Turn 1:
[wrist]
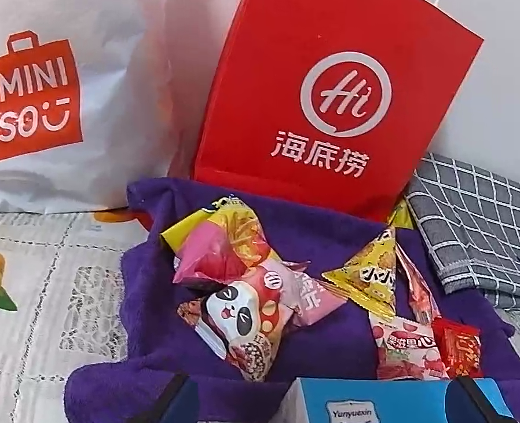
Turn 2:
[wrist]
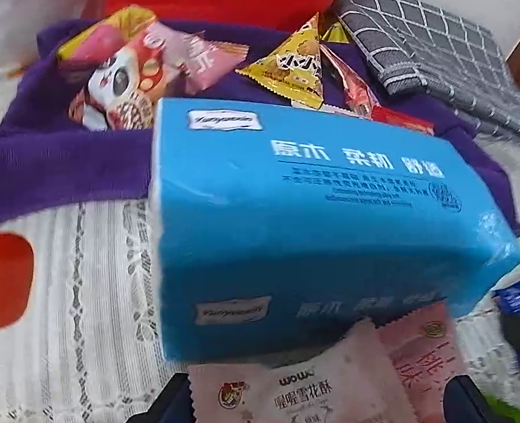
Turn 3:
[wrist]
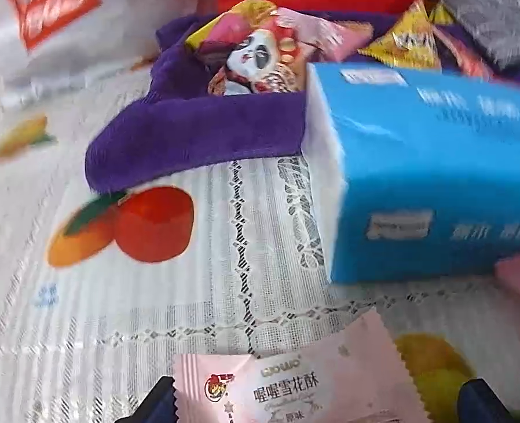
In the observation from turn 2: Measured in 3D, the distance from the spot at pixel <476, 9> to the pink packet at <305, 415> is 648 mm.
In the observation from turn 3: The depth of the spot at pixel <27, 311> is 139 mm.
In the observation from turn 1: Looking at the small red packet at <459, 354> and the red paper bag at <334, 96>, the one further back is the red paper bag.
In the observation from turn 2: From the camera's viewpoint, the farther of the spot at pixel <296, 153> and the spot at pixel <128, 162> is the spot at pixel <128, 162>.
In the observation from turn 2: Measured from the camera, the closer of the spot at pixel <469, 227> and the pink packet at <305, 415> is the pink packet at <305, 415>.
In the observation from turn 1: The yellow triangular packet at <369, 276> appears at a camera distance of 288 mm.
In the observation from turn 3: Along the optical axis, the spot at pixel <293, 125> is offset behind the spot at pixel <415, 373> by 76 mm.
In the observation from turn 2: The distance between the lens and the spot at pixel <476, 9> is 455 mm.
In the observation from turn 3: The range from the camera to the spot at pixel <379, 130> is 111 mm.
